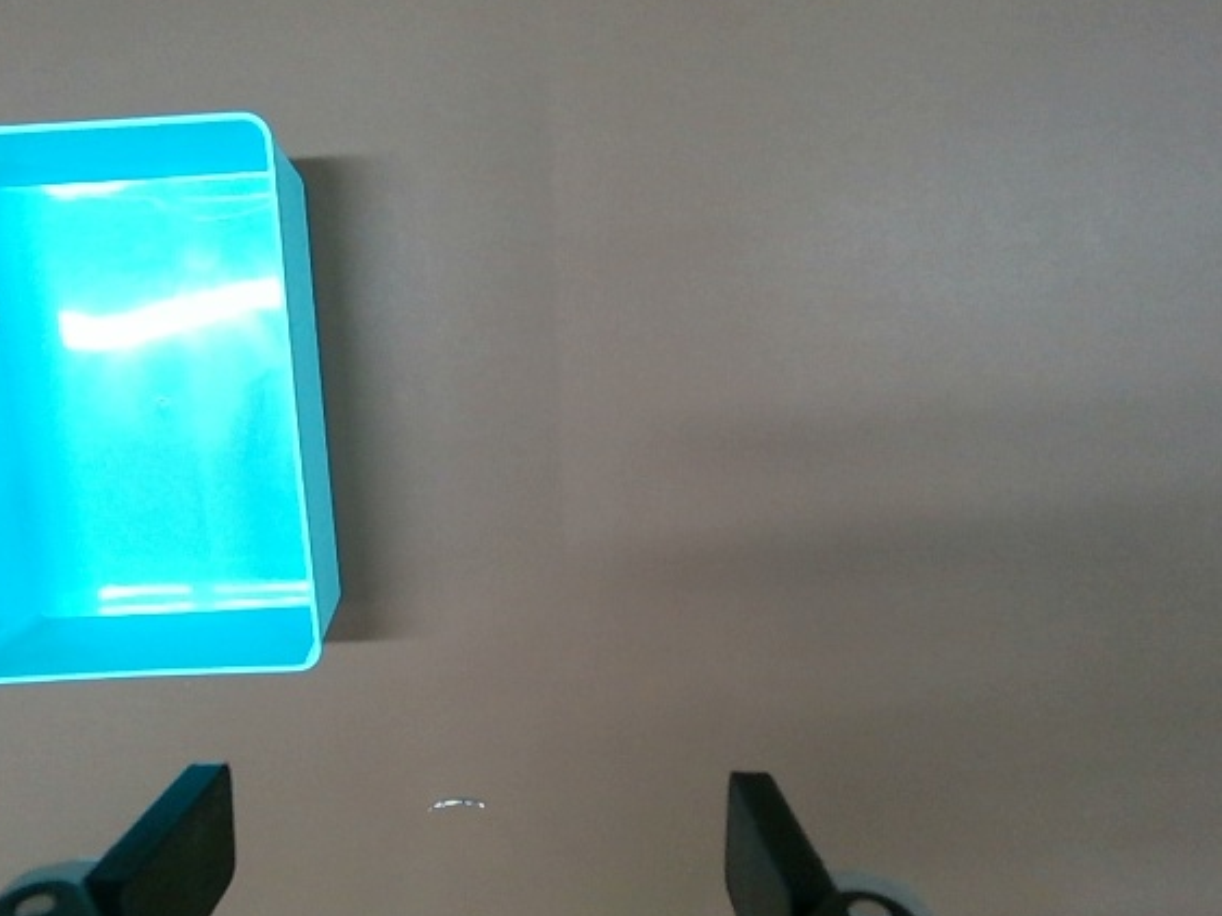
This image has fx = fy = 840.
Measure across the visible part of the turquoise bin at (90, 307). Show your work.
Actual size: about 32.3 cm
Opposite edges: (65, 125), (115, 676)
Size in the image = sqrt((115 - 65)^2 + (676 - 125)^2) = 553 px
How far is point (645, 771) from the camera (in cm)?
63.7
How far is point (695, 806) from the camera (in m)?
0.642
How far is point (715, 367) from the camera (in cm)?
58.1
